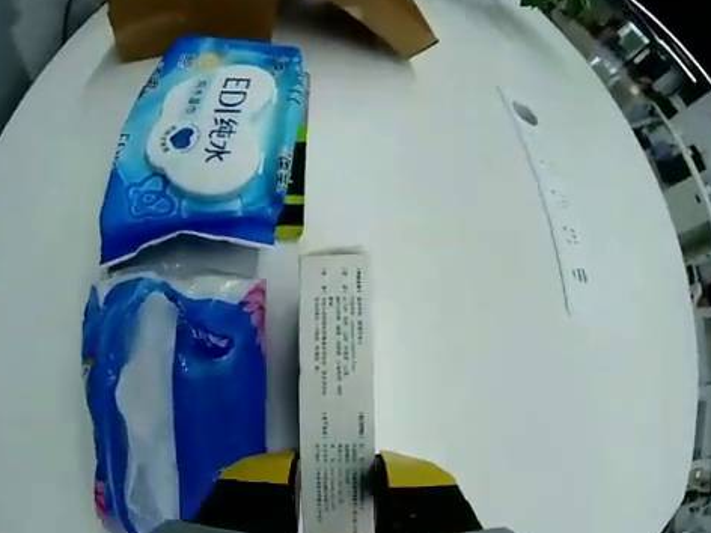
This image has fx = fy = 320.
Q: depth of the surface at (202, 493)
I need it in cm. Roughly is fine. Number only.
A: 8
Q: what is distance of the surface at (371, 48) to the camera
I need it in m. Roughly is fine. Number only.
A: 0.28
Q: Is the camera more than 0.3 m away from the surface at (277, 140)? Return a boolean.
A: False
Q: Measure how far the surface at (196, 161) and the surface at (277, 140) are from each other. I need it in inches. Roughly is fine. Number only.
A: 2
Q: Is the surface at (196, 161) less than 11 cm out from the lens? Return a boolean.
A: False
